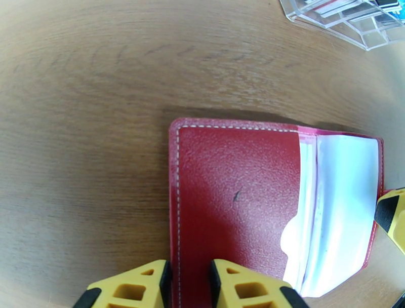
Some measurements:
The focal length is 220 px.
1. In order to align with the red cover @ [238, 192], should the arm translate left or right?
From what I can see, right.
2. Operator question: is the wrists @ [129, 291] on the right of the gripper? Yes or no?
no
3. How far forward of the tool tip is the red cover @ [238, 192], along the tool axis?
Something like 0.014 metres.
